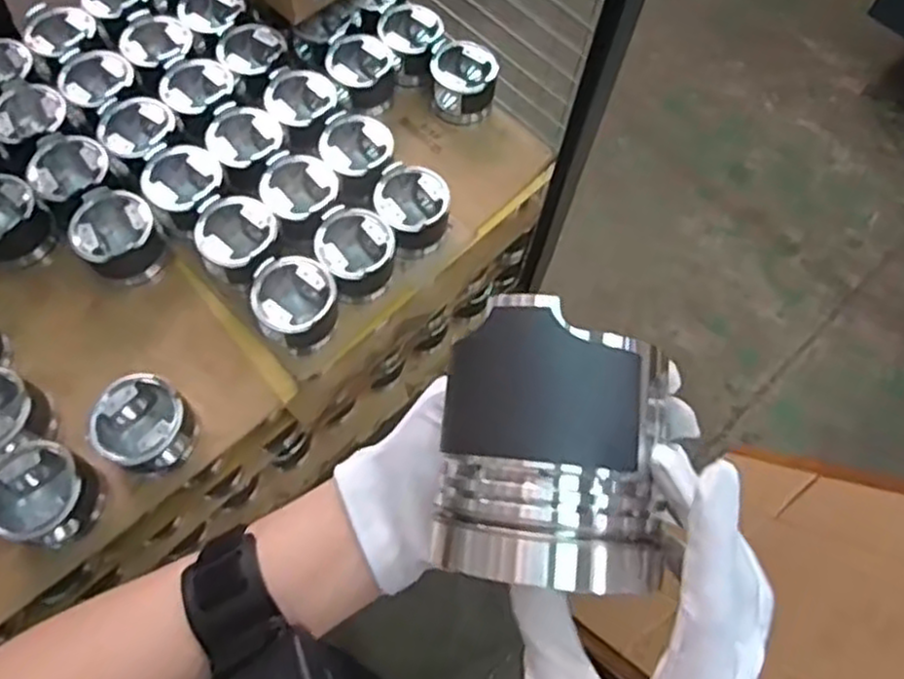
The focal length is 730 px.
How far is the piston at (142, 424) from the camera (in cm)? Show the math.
Edges: (88, 424), (197, 424)
Actual size: about 12.4 cm
Size in pixels = 197 - 88 = 109 px
Distance from the camera = focal length * actual size / size in pixels = 730 * 12.4 / 109 = 83.0 cm
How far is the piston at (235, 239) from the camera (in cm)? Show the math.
Edges: (235, 195), (235, 284)
Actual size: about 11.4 cm
Size in pixels = 284 - 195 = 89 px
Distance from the camera = focal length * actual size / size in pixels = 730 * 11.4 / 89 = 93.5 cm
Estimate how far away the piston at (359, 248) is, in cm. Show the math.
Edges: (355, 207), (355, 300)
Actual size: about 12.1 cm
Size in pixels = 300 - 207 = 93 px
Distance from the camera = focal length * actual size / size in pixels = 730 * 12.1 / 93 = 95.0 cm
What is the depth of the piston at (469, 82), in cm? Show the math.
Edges: (464, 40), (464, 125)
Actual size: about 13.0 cm
Size in pixels = 125 - 40 = 85 px
Distance from the camera = focal length * actual size / size in pixels = 730 * 13.0 / 85 = 111.6 cm
